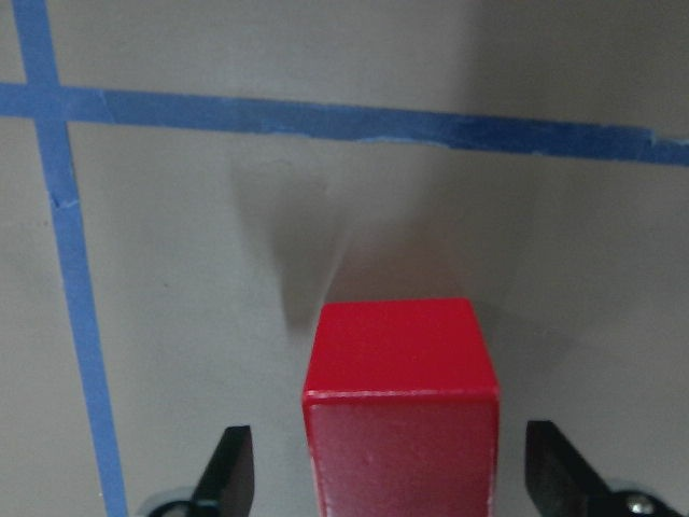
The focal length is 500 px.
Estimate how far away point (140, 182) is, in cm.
15.7
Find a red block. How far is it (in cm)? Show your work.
Pixel: (401, 399)
Opposite edges: (303, 407), (497, 407)
Size in pixels = 497 - 303 = 194 px
Real size: about 4.8 cm
Distance from the camera = focal length * real size / size in pixels = 500 * 4.8 / 194 = 12.4 cm
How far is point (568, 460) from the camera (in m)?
0.127
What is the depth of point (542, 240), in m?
0.157
